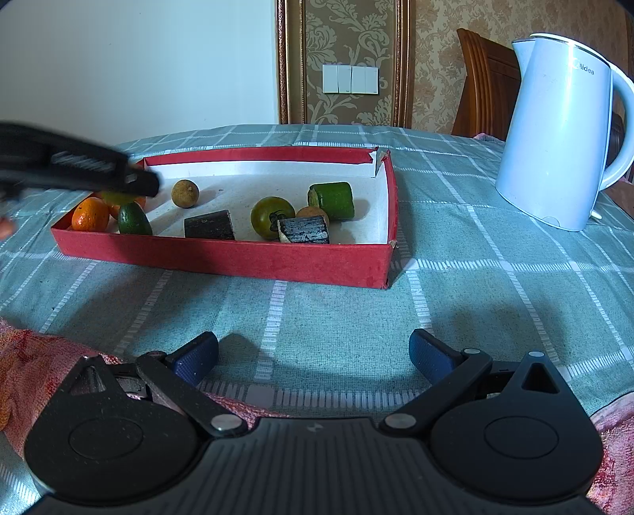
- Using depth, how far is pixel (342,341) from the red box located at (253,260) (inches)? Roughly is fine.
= 3
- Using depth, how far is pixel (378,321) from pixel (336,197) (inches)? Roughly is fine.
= 4
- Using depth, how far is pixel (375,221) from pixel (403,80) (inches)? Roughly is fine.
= 31
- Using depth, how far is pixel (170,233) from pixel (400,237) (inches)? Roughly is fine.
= 8
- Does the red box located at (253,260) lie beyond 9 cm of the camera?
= Yes
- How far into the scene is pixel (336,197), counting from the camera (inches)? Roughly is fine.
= 9
